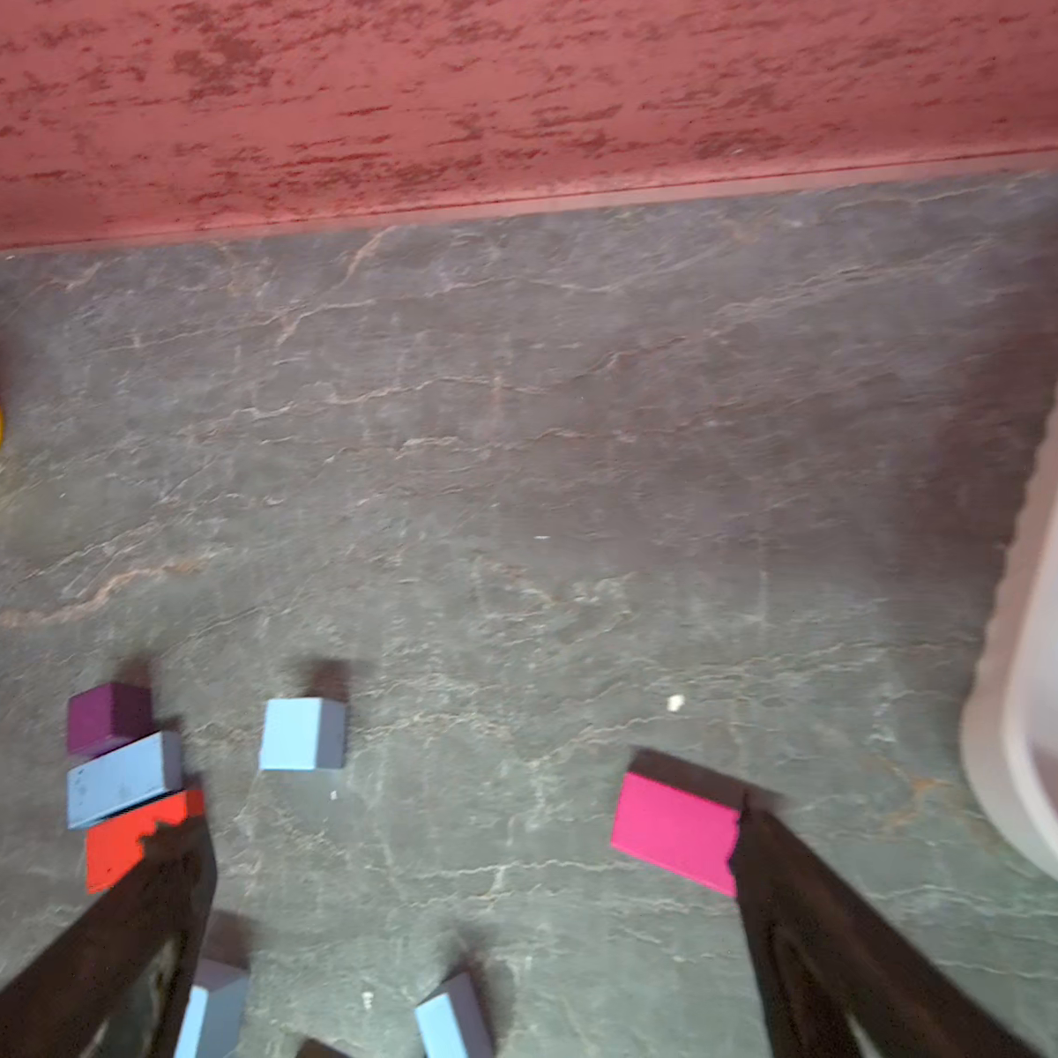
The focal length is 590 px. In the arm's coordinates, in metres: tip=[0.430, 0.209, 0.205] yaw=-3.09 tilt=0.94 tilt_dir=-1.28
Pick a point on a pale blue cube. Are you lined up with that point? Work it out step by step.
Pale blue cube: pixel (303, 740)
Going straight down, the gripper lands at: (602, 834)
Error right in the image ≈ -0.132 m
Error up in the image ≈ 0.036 m
Image right, in the arm's axes = (cos(yaw), sin(yaw)) = (cos(-3.09), sin(-3.09)) = (-0.999, -0.052)
Image up, in the arm's axes = (-sin(yaw), cos(yaw)) = (0.052, -0.999)
Move = error right × image right + error up × image up = -0.132 × (-0.999, -0.052) + 0.036 × (0.052, -0.999) = (0.134, -0.029) m
New position = tip + move = (0.430, 0.209) + (0.134, -0.029) = (0.564, 0.180) m
Length of the move = √(0.134² + (-0.029)²) = 0.137 m
Lined up (within 0.02 m)? 0.137 ≥ 0.02, so no
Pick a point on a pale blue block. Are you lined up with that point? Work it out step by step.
Pale blue block: pixel (138, 773)
Going straight down, the gripper lands at: (602, 834)
Error right in the image ≈ -0.237 m
Error up in the image ≈ 0.023 m
Image right, in the arm's axes = (cos(yaw), sin(yaw)) = (cos(-3.09), sin(-3.09)) = (-0.999, -0.052)
Image up, in the arm's axes = (-sin(yaw), cos(yaw)) = (0.052, -0.999)
Move = error right × image right + error up × image up = -0.237 × (-0.999, -0.052) + 0.023 × (0.052, -0.999) = (0.238, -0.011) m
New position = tip + move = (0.430, 0.209) + (0.238, -0.011) = (0.668, 0.198) m
Length of the move = √(0.238² + (-0.011)²) = 0.238 m
Lined up (within 0.02 m)? 0.238 ≥ 0.02, so no
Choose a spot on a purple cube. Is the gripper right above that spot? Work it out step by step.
Purple cube: pixel (109, 714)
Going straight down, the gripper lands at: (602, 834)
Error right in the image ≈ -0.250 m
Error up in the image ≈ 0.050 m
Image right, in the arm's axes = (cos(yaw), sin(yaw)) = (cos(-3.09), sin(-3.09)) = (-0.999, -0.052)
Image up, in the arm's axes = (-sin(yaw), cos(yaw)) = (0.052, -0.999)
Move = error right × image right + error up × image up = -0.250 × (-0.999, -0.052) + 0.050 × (0.052, -0.999) = (0.252, -0.037) m
New position = tip + move = (0.430, 0.209) + (0.252, -0.037) = (0.682, 0.172) m
Length of the move = √(0.252² + (-0.037)²) = 0.255 m
Lined up (within 0.02 m)? 0.255 ≥ 0.02, so no
